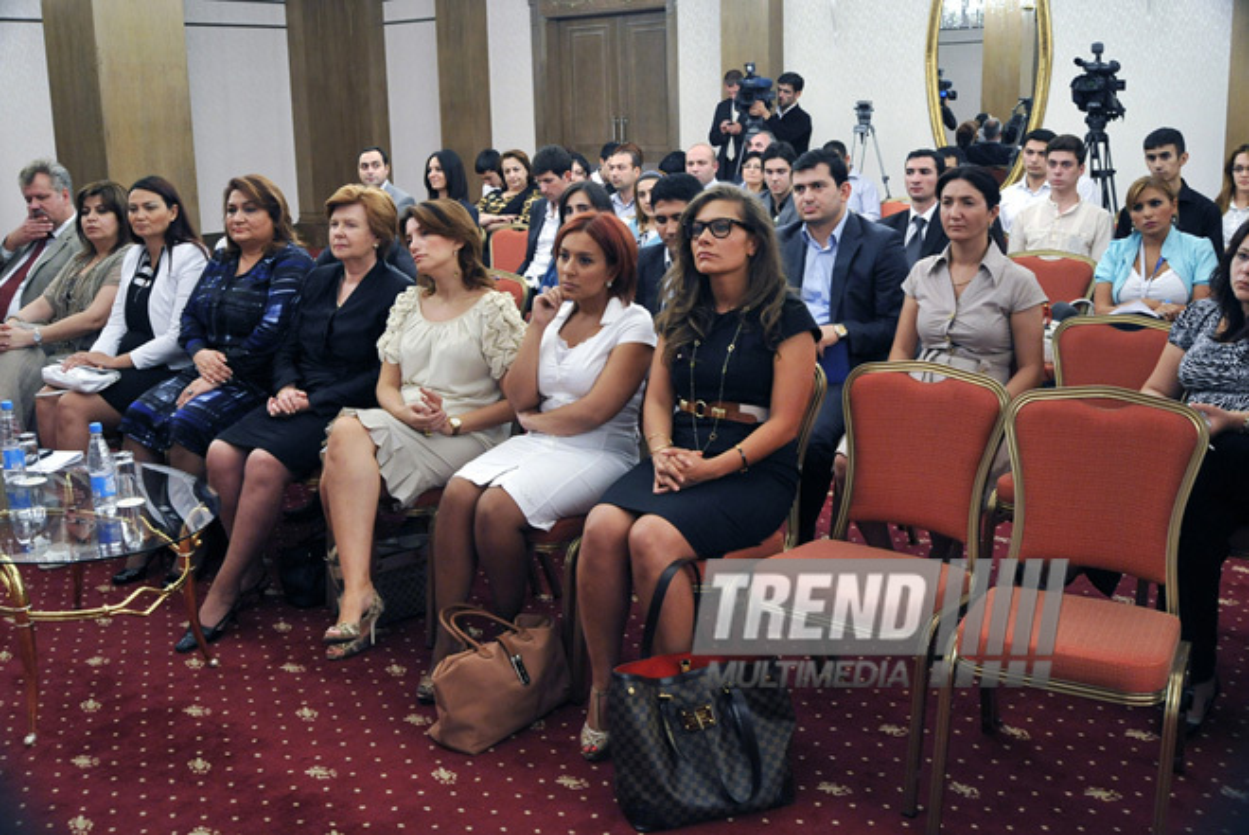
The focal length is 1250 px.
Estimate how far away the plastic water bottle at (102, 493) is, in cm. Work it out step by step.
Edges: (94, 422), (111, 548)
Physical size ≈ 35.7 cm
Size in the image = √((111 - 94)² + (548 - 422)²) = 127 px
Distance = focal length × physical size / size in the image = 1250 × 35.7 / 127 = 351.4 cm
